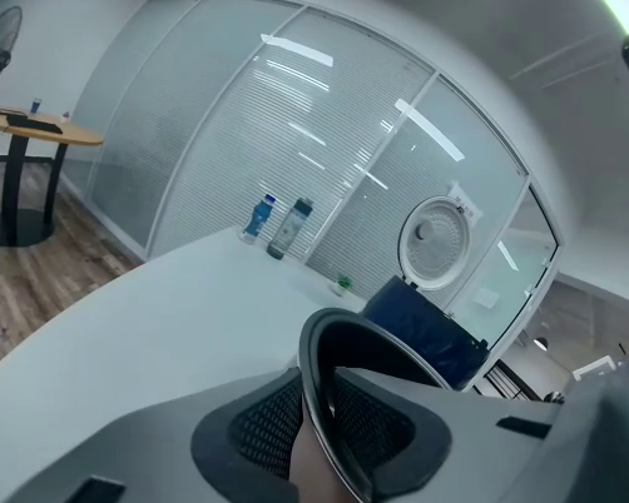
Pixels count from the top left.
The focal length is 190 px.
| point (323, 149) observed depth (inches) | 43.2 |
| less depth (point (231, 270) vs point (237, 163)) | point (231, 270) |
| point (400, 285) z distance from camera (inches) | 14.0 |
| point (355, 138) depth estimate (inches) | 42.6 |
